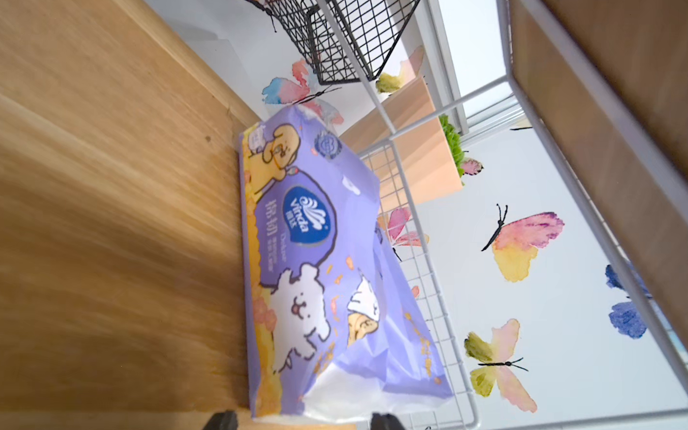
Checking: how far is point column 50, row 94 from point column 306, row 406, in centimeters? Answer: about 12.6 cm
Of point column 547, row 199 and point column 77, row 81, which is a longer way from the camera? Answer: point column 547, row 199
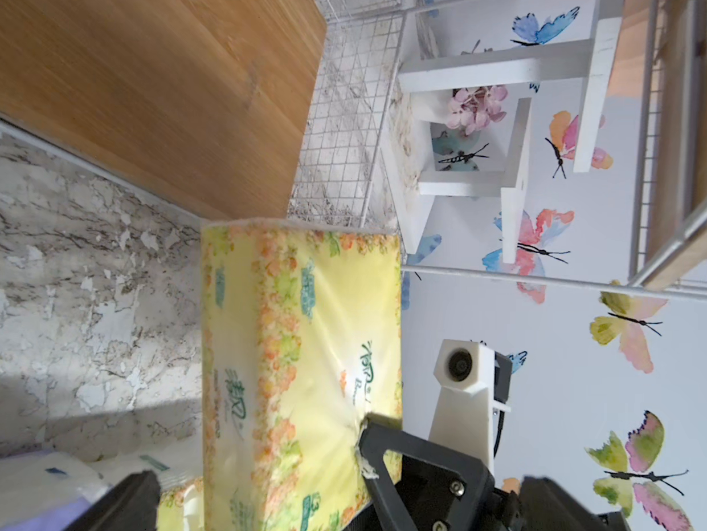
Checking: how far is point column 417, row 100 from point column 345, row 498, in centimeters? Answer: about 47.1 cm
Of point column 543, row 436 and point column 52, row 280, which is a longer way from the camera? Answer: point column 543, row 436
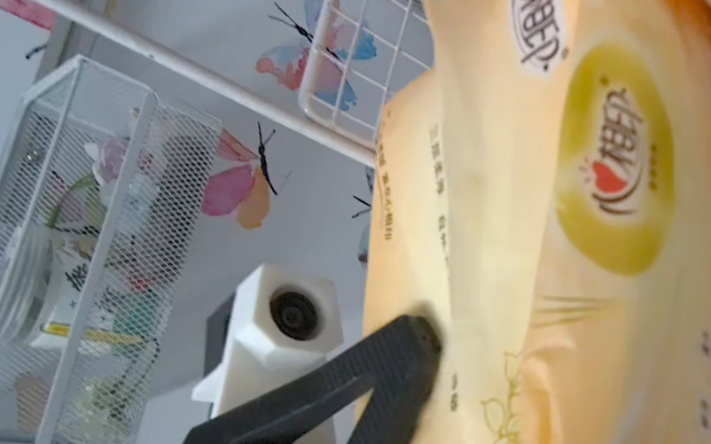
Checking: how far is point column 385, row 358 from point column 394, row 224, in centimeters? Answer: about 3.8 cm
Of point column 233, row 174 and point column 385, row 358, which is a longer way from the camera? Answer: point column 233, row 174
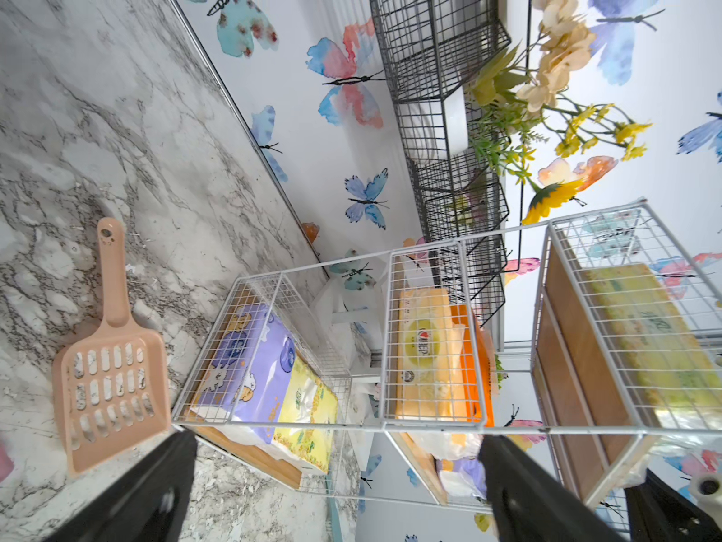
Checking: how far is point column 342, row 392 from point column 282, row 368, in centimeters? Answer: about 35.7 cm
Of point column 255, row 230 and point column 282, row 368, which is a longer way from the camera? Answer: point column 255, row 230
